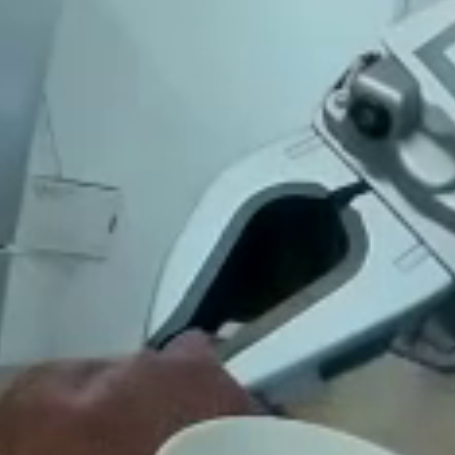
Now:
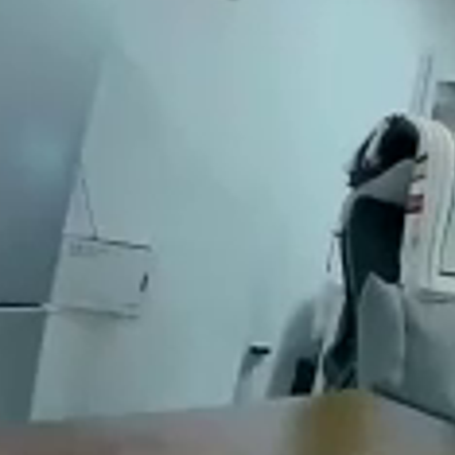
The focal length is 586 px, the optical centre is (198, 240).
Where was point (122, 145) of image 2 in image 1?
[89, 83]
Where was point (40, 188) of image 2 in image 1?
[2, 126]
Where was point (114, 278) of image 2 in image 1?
[81, 219]
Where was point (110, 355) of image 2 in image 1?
[79, 297]
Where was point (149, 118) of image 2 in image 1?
[117, 55]
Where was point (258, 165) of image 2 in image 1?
[229, 104]
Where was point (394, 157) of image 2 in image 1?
hidden
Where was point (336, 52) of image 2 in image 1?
out of view
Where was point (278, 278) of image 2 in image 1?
hidden
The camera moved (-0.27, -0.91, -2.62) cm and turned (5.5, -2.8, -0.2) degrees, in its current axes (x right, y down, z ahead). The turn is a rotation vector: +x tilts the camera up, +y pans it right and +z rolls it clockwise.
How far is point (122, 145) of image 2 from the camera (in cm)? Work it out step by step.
Match in image 1: (89, 83)
Lens distortion: too large to triangulate
Estimated depth: about 143.7 cm
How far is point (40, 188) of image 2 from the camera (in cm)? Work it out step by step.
Match in image 1: (2, 126)
Lens distortion: too large to triangulate
Estimated depth: about 97.3 cm
